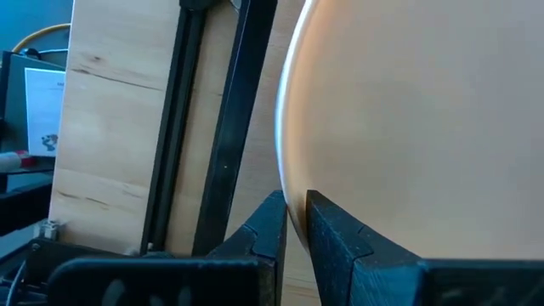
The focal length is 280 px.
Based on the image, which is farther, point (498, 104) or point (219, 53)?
point (219, 53)

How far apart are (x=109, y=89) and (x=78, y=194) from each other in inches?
4.83

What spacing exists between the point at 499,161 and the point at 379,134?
0.063 m

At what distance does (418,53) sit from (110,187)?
0.317 meters

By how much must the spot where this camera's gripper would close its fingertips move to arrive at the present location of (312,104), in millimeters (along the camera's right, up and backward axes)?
(6, 40, -3)

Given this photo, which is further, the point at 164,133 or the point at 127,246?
the point at 127,246

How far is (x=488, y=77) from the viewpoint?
12.4 centimetres

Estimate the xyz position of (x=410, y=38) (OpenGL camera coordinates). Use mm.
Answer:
(58, 50, -116)

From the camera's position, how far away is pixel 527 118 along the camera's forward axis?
128 millimetres

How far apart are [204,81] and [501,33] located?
9.46 inches

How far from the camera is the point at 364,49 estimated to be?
11.4cm

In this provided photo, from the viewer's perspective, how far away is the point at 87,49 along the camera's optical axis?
0.282 m

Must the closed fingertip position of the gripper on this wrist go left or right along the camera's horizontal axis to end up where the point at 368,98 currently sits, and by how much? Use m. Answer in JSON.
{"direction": "right", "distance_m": 0.030}

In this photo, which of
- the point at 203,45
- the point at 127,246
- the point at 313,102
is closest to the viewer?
the point at 313,102

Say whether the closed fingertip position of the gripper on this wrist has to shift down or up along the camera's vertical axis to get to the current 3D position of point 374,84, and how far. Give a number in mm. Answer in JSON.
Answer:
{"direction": "up", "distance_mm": 49}

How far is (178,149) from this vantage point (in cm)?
29.2

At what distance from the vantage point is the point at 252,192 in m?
0.305

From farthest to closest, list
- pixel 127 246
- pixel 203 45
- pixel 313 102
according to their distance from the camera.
pixel 127 246, pixel 203 45, pixel 313 102

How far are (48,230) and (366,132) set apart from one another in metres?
0.347

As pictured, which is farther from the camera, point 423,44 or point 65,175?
point 65,175

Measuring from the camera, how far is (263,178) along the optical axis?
302 mm

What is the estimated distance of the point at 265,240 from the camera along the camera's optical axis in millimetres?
65

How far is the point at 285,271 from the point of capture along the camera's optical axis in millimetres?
318

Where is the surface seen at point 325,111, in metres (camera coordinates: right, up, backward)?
(0.022, 0.018, -0.115)

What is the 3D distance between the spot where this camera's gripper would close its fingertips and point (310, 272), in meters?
0.242

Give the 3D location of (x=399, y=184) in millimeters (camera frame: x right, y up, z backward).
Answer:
(57, -13, -124)

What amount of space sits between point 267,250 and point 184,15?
10.74 inches
